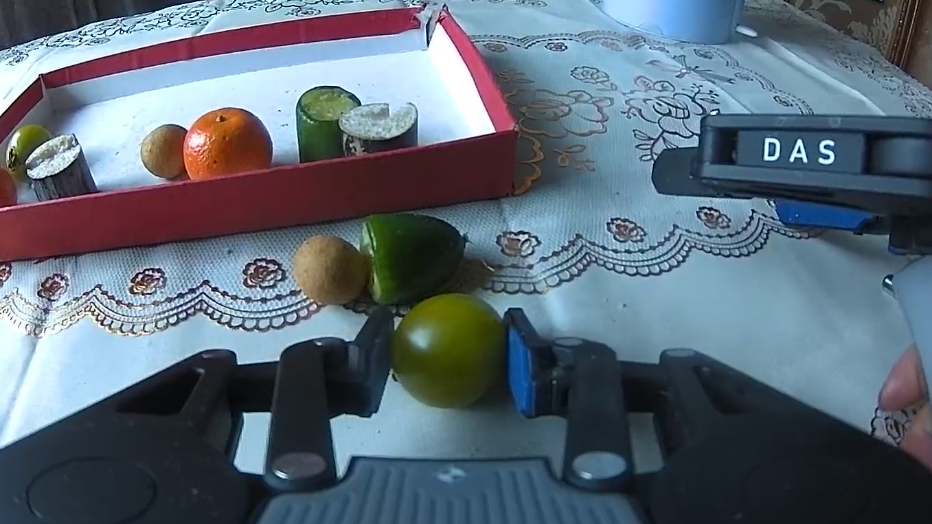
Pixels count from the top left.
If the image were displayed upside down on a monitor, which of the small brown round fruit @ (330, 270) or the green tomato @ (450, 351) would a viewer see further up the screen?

the green tomato

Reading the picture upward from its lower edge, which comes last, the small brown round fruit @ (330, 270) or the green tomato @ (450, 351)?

the small brown round fruit

